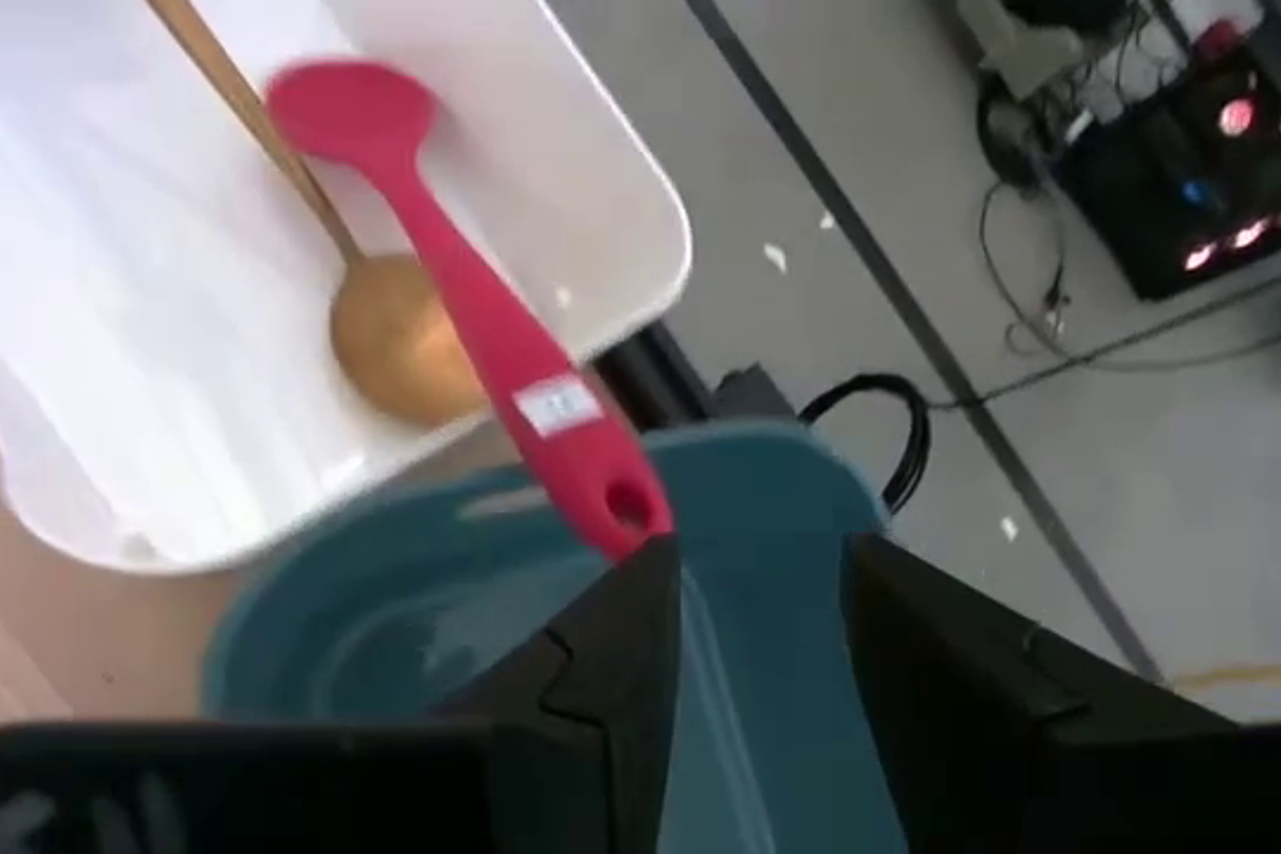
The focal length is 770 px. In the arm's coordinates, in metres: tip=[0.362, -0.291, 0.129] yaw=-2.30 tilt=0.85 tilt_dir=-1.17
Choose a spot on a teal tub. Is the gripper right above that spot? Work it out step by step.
Teal tub: at (468, 591)
Where the gripper would land: (534, 651)
Error right in the image ≈ -0.020 m
Error up in the image ≈ 0.014 m
Image right, in the arm's axes = (cos(yaw), sin(yaw)) = (cos(-2.30), sin(-2.30)) = (-0.666, -0.746)
Image up, in the arm's axes = (-sin(yaw), cos(yaw)) = (0.746, -0.666)
Move = error right × image right + error up × image up = -0.020 × (-0.666, -0.746) + 0.014 × (0.746, -0.666) = (0.024, 0.006) m
New position = tip + move = (0.362, -0.291) + (0.024, 0.006) = (0.386, -0.285) m
Distance to move = √(0.024² + 0.006²) = 0.025 m
Lined up (within 0.02 m)? 0.025 ≥ 0.02, so no
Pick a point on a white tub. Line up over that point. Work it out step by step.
White tub: at (610, 202)
Where the gripper would land: (534, 651)
Error right in the image ≈ -0.007 m (as if seen from straight overhead; perspective puts the point's pixel right of the landing spot)
Error up in the image ≈ 0.101 m
Image right, in the arm's axes = (cos(yaw), sin(yaw)) = (cos(-2.30), sin(-2.30)) = (-0.666, -0.746)
Image up, in the arm's axes = (-sin(yaw), cos(yaw)) = (0.746, -0.666)
Move = error right × image right + error up × image up = -0.007 × (-0.666, -0.746) + 0.101 × (0.746, -0.666) = (0.080, -0.062) m
New position = tip + move = (0.362, -0.291) + (0.080, -0.062) = (0.442, -0.353) m
Distance to move = √(0.080² + (-0.062)²) = 0.101 m
Lined up before moving (within 0.02 m)? 0.101 ≥ 0.02, so no
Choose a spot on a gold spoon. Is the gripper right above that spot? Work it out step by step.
Gold spoon: at (385, 321)
Where the gripper would land: (534, 651)
Error right in the image ≈ -0.052 m
Error up in the image ≈ 0.075 m
Image right, in the arm's axes = (cos(yaw), sin(yaw)) = (cos(-2.30), sin(-2.30)) = (-0.666, -0.746)
Image up, in the arm's axes = (-sin(yaw), cos(yaw)) = (0.746, -0.666)
Move = error right × image right + error up × image up = -0.052 × (-0.666, -0.746) + 0.075 × (0.746, -0.666) = (0.091, -0.011) m
New position = tip + move = (0.362, -0.291) + (0.091, -0.011) = (0.453, -0.302) m
Distance to move = √(0.091² + (-0.011)²) = 0.092 m
Lined up (within 0.02 m)? 0.092 ≥ 0.02, so no
